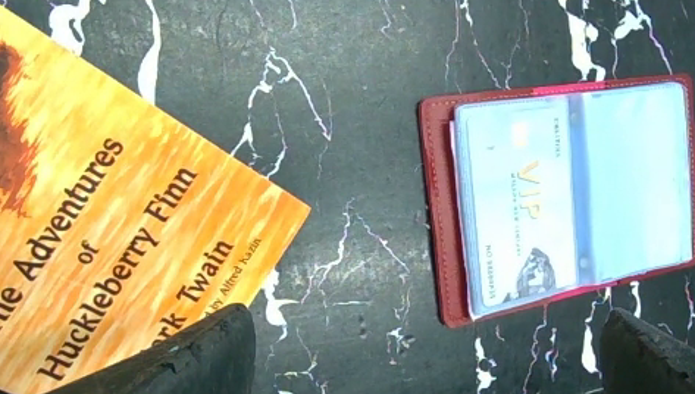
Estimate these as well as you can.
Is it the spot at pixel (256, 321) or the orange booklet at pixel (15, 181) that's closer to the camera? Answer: orange booklet at pixel (15, 181)
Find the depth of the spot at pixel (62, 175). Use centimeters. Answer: 22.0
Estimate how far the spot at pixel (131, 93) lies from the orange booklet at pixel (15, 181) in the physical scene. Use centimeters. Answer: 4.5
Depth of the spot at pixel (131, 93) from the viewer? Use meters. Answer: 0.223
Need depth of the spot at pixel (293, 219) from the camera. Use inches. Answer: 9.5
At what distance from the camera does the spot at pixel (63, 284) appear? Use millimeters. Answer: 222
